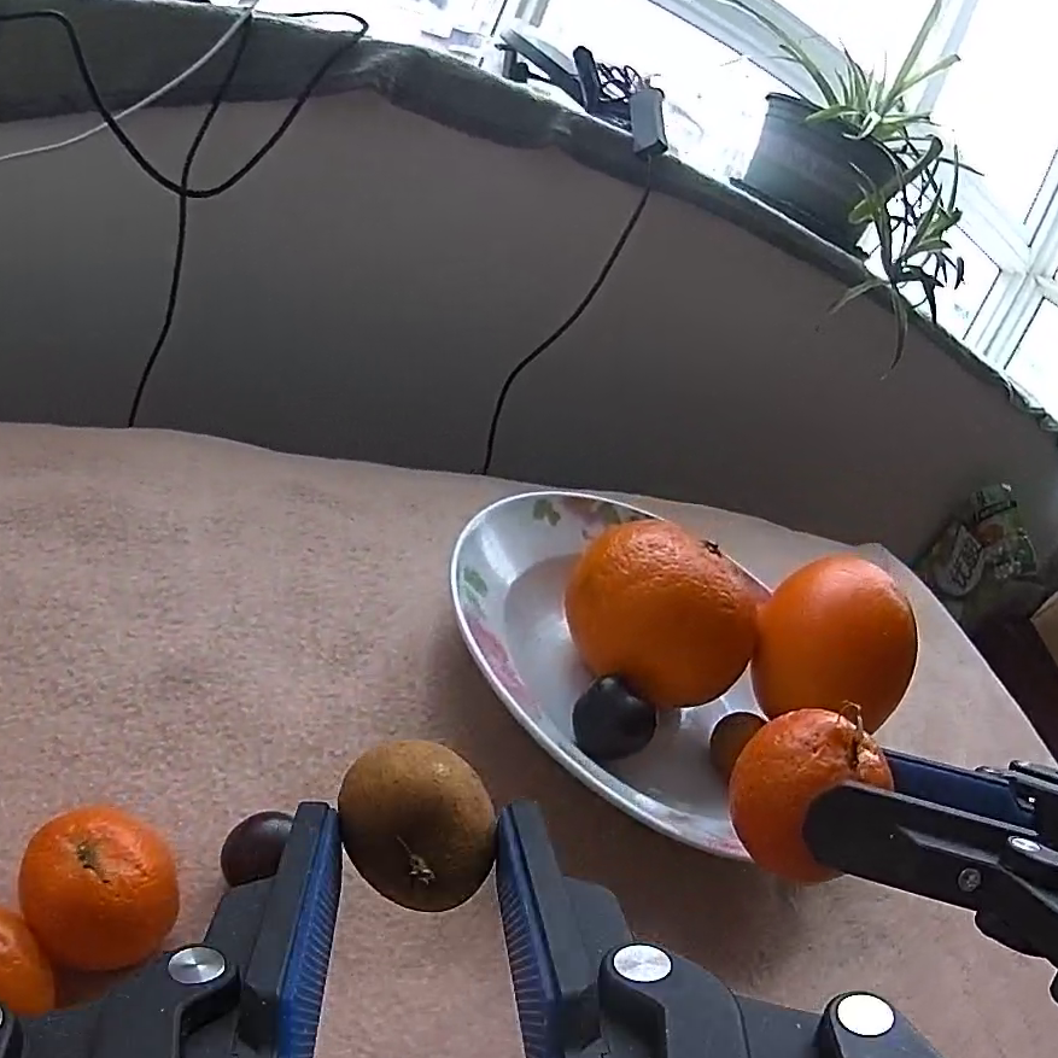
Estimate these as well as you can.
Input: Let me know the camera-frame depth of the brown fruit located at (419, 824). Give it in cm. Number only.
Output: 11.4
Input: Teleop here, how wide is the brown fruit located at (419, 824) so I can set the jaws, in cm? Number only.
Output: 2.5
